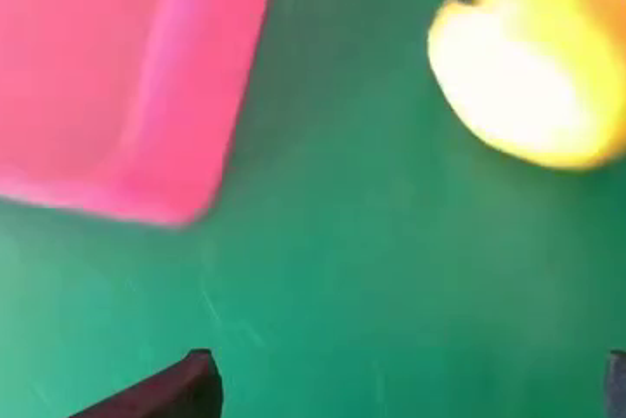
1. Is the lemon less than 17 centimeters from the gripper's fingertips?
Yes.
